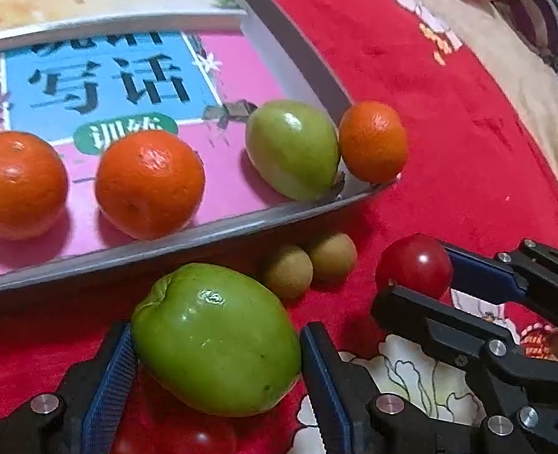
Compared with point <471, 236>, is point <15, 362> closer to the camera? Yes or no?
Yes

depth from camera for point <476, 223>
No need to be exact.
26 cm

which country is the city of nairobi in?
nairobi is in kenya.

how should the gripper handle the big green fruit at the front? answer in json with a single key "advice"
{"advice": "hold it gently but firmly so it doesn't get bruised or slip"}

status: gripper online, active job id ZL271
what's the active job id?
the active job id is ZL271.

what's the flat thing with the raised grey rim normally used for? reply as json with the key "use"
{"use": "holding or carrying things"}

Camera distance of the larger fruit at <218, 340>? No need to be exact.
10 cm

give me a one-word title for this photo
fruit

